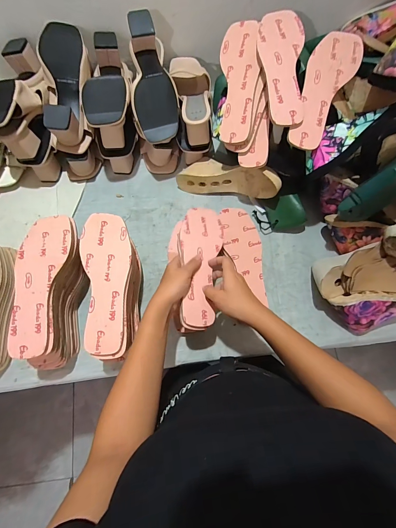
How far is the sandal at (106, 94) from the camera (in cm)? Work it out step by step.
Endpoints: (97, 31), (115, 157)
Actual size: about 27.0 cm
Size in the image = sqrt((115 - 97)^2 + (157 - 31)^2) = 127 px
Focal length: about 270 px
Distance = focal length * actual size / size in the image = 270 * 27.0 / 127 = 57.4 cm
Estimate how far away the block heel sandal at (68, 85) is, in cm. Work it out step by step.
Endpoints: (60, 22), (71, 147)
Actual size: about 24.8 cm
Size in the image = sqrt((71 - 60)^2 + (147 - 22)^2) = 125 px
Distance = focal length * actual size / size in the image = 270 * 24.8 / 125 = 53.6 cm
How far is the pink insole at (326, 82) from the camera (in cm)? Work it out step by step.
Endpoints: (350, 32), (291, 145)
Actual size: about 22.4 cm
Size in the image = sqrt((350 - 291)^2 + (145 - 32)^2) = 127 px
Distance = focal length * actual size / size in the image = 270 * 22.4 / 127 = 47.6 cm
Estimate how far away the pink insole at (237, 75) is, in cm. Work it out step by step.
Endpoints: (239, 21), (239, 143)
Actual size: about 23.2 cm
Size in the image = 143 - 21 = 122 px
Distance = focal length * actual size / size in the image = 270 * 23.2 / 122 = 51.3 cm
